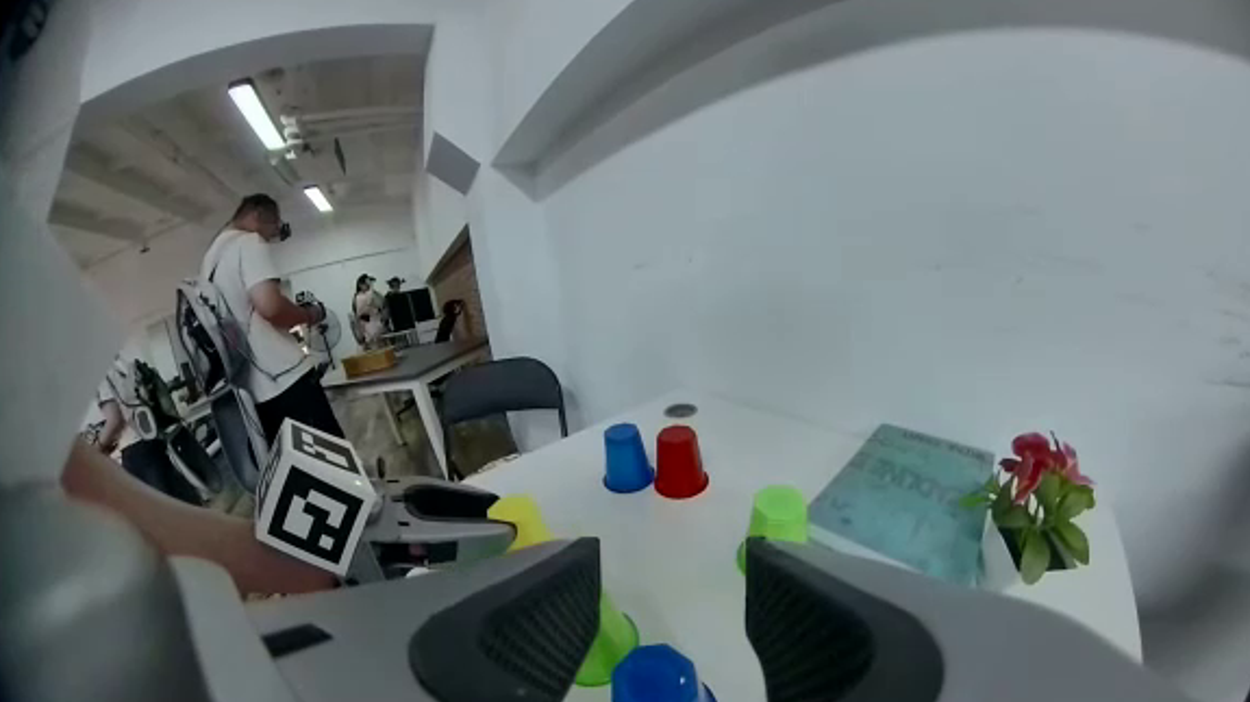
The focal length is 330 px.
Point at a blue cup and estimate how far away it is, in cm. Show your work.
Position in the image: (627, 464)
Edge pixels: (629, 424), (629, 492)
Size in the image = 492 - 424 = 68 px
Actual size ~ 9.1 cm
Distance from the camera = focal length * actual size / size in the image = 330 * 9.1 / 68 = 44.2 cm
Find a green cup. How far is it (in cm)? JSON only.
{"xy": [781, 509], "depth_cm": 26.4}
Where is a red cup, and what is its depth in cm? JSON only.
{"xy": [679, 479], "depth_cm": 40.1}
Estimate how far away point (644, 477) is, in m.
0.430
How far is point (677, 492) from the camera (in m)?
0.403
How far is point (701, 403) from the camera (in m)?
0.676
